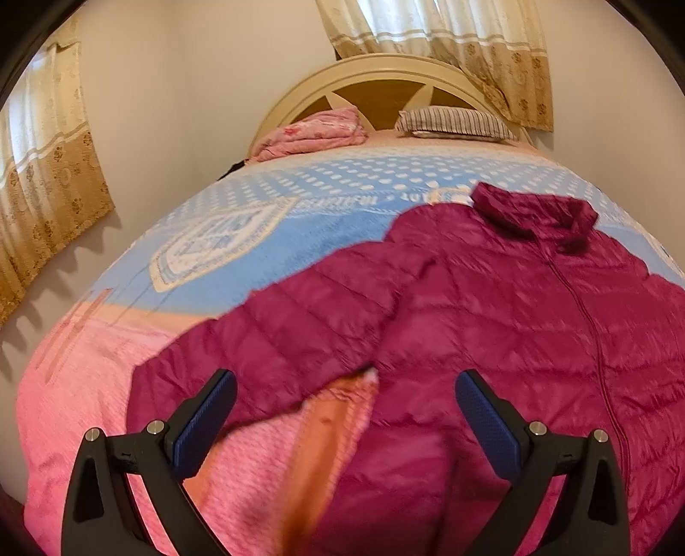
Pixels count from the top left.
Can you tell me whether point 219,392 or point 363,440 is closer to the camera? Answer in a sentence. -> Point 219,392 is in front.
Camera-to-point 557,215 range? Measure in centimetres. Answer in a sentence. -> I'd say 31.6 centimetres.
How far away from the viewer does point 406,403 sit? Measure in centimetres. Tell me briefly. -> Close to 16.0 centimetres.
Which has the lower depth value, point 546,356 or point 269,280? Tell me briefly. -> Point 546,356, it seems.
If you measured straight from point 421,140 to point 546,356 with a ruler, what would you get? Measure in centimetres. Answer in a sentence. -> It's about 118.6 centimetres.
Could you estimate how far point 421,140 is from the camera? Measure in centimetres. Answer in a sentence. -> It's 104.5 centimetres away.
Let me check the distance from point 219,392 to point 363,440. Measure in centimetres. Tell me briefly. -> About 10.2 centimetres, straight-line.
